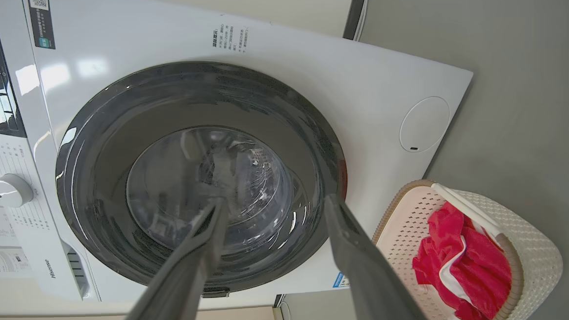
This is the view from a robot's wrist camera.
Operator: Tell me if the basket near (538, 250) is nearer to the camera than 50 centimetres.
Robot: yep
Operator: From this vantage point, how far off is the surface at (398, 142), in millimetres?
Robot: 520
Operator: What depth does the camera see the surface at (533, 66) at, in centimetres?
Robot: 39.2
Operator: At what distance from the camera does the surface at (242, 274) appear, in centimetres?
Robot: 54.1
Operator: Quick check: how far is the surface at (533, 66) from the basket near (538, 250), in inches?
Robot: 11.5
